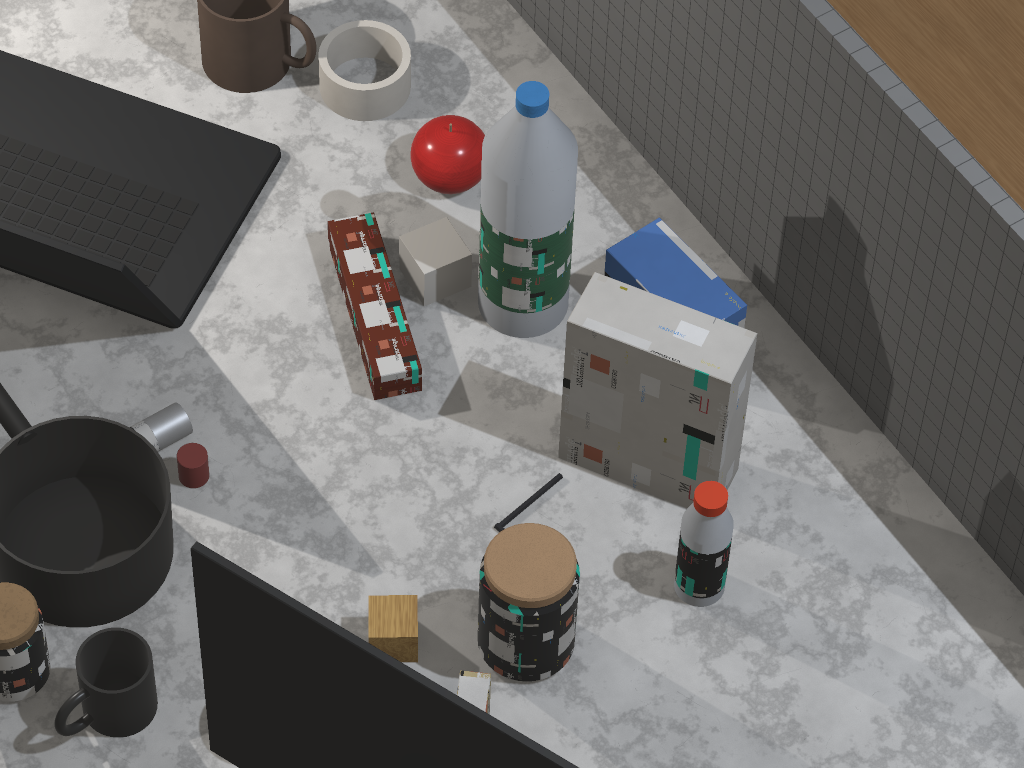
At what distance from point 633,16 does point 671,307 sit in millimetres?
380

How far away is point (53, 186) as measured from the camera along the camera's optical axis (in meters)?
3.34

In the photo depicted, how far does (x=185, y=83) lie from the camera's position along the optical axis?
11.267 feet

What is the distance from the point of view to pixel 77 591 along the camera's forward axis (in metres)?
3.01

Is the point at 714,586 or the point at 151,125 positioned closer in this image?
the point at 714,586

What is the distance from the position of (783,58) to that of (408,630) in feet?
2.00

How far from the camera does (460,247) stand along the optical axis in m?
3.26

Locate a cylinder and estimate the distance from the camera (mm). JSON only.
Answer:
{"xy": [193, 465], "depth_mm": 3124}

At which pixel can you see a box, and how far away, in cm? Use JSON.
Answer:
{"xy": [374, 306], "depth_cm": 323.0}

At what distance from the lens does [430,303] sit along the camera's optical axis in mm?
3280

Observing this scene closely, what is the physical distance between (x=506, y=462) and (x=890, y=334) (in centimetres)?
37.9

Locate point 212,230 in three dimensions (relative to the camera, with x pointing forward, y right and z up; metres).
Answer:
(3.311, -0.293, 0.150)

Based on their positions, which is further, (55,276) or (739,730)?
(55,276)

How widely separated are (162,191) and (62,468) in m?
0.34

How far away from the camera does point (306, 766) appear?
9.134 feet

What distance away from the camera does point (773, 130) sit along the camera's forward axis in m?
3.12

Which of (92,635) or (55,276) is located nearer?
(92,635)

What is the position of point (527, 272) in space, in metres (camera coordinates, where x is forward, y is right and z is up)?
(3.175, 0.015, 0.104)

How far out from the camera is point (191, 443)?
3.14 meters
